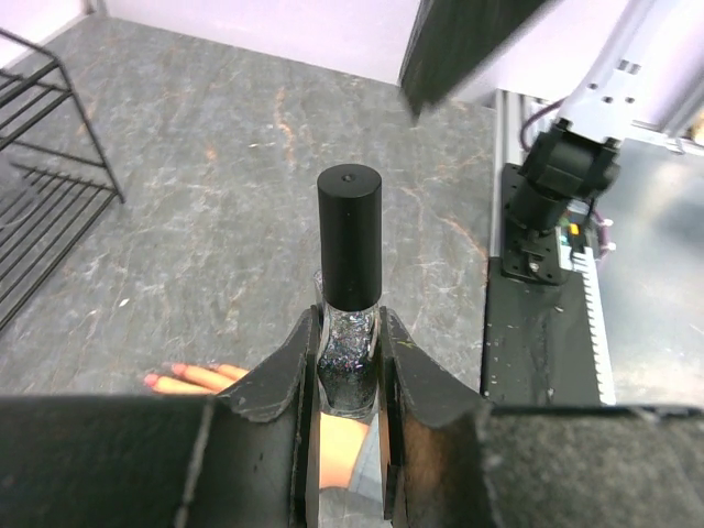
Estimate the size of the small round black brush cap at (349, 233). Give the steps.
Actual size: about 3.7 cm
Opposite edges: (349, 164), (349, 310)
Size in pixels = 310 - 164 = 146 px
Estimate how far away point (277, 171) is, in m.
0.551
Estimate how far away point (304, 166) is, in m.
0.562
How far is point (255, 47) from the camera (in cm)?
76.1
